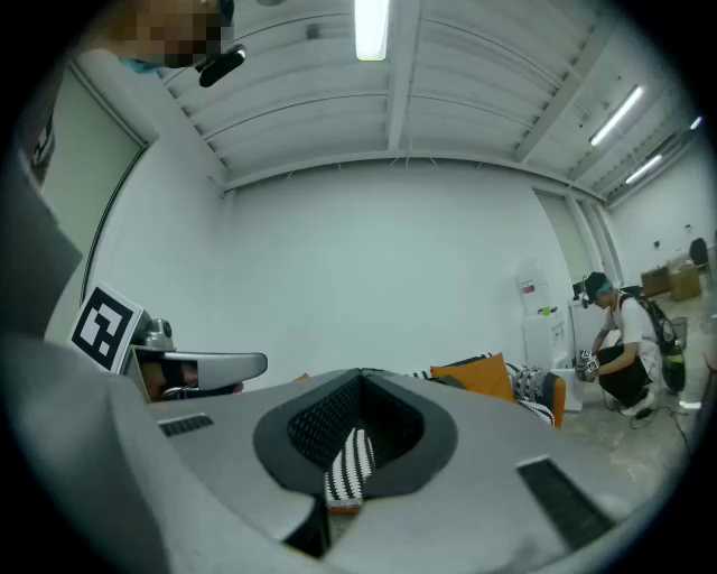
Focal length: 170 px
Measured from the camera, the closer of the surface at (402, 247) and the surface at (406, 350) is the surface at (406, 350).
The surface at (480, 378) is at a depth of 3.0 ft.
The depth of the surface at (429, 206) is 5.0 ft.
The z-distance from the camera to the surface at (268, 230) is 5.0 ft.
